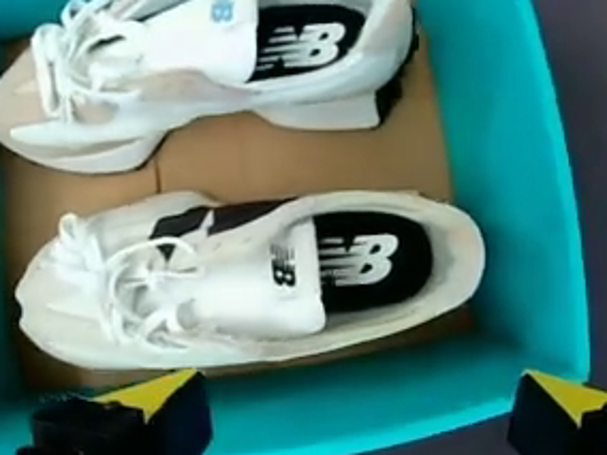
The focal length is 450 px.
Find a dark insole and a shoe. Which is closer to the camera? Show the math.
Dark insole: at (372, 253), depth: about 26.8 cm
Shoe: at (174, 280), depth: about 20.7 cm
Comparison: 20.7 < 26.8
Closer to the camera: shoe
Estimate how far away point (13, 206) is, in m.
0.271
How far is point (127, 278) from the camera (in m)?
0.209
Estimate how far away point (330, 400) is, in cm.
22.6
